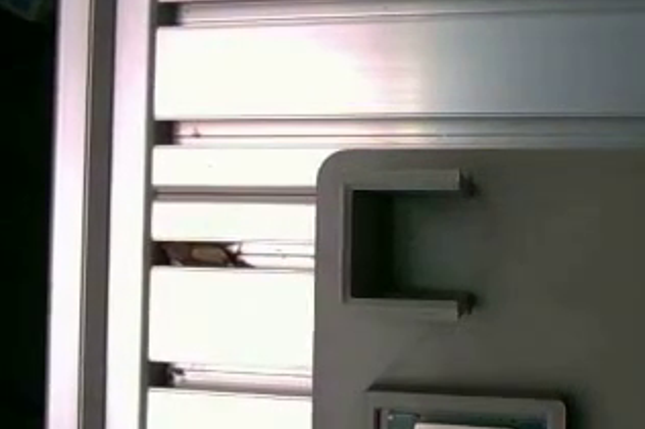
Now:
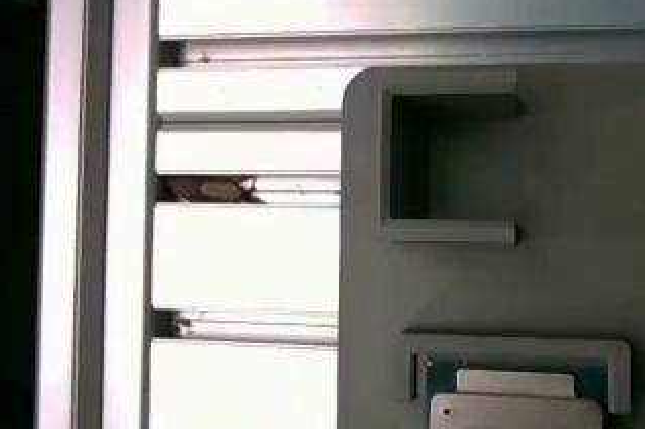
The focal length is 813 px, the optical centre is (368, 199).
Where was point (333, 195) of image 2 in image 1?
[310, 260]
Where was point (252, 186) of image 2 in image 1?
[238, 250]
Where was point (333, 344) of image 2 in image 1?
[308, 396]
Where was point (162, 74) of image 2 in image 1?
[157, 150]
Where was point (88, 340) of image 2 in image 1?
[92, 388]
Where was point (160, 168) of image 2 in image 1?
[155, 235]
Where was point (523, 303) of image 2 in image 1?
[475, 362]
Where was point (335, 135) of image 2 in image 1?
[311, 209]
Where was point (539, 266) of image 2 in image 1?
[489, 330]
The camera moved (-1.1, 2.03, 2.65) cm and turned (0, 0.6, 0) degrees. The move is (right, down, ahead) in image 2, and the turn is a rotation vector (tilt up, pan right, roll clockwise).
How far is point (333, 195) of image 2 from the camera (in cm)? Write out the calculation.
Match in image 1: (310, 260)
Lens distortion: small
Without the rotation = (310, 260) rotated by (0, -0.6, 0) degrees = (301, 260)
Disparity in y = 260 - 195 = 65 px
Pixels from centre = 260 - 199 = 61 px
Depth = (focal length * move down - pixels from centre * move ahead) / disparity = (813 * 2.03 - 61 * 2.65) / 65 = (1650.39 - 161.65) / 65 = 1488.74 / 65 = 22.9 cm
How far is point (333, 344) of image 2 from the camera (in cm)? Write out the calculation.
Match in image 1: (308, 396)
Lens distortion: small
Without the rotation = (308, 396) rotated by (0, -0.6, 0) degrees = (299, 396)
Disparity in y = 396 - 344 = 52 px
Pixels from centre = 396 - 199 = 197 px
Depth = (focal length * move down - pixels from centre * move ahead) / disparity = (813 * 2.03 - 197 * 2.65) / 52 = (1650.39 - 522.05) / 52 = 1128.34 / 52 = 21.7 cm
